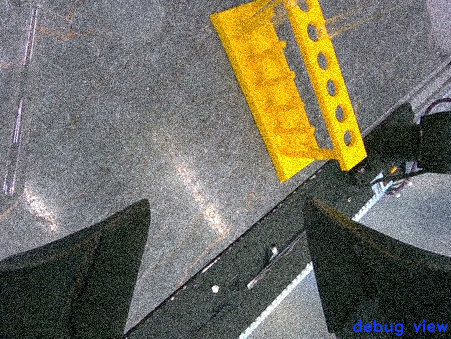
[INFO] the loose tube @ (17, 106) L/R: left
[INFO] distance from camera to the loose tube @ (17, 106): 253 mm
